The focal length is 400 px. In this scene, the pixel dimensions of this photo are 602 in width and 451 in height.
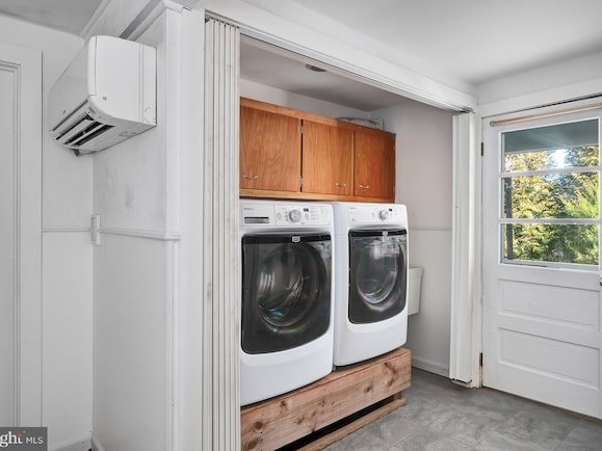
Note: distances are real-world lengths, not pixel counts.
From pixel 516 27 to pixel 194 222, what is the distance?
1951mm

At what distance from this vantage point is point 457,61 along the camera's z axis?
8.49 feet

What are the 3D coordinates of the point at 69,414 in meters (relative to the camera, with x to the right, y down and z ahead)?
(-1.24, 1.01, 2.16)

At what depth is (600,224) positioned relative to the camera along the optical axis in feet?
8.16

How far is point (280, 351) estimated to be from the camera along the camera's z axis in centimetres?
201

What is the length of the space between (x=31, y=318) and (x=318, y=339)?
1480 millimetres

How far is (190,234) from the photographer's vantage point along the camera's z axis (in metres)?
1.54

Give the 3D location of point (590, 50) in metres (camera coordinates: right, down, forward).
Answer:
(1.77, -1.07, 2.42)

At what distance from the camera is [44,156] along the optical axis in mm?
2080

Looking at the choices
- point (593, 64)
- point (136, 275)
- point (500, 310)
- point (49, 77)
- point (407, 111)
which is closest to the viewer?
point (136, 275)

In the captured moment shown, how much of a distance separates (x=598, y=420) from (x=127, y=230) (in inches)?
118

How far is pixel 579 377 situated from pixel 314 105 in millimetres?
2789

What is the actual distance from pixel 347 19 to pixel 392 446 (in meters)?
2.31

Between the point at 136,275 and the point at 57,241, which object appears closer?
the point at 136,275

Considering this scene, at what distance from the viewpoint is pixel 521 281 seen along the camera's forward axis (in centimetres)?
286

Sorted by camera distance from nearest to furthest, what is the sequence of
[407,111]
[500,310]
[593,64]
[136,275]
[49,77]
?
1. [136,275]
2. [49,77]
3. [593,64]
4. [500,310]
5. [407,111]

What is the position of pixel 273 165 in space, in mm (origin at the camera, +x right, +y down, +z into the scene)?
(-179, -397, 2661)

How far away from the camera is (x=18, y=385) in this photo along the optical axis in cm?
203

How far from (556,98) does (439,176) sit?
98 cm

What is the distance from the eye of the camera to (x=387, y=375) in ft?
8.53

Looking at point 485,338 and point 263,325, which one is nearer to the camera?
point 263,325

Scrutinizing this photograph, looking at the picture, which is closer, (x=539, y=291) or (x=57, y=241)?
(x=57, y=241)

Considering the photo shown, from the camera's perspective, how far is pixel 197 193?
1551 millimetres
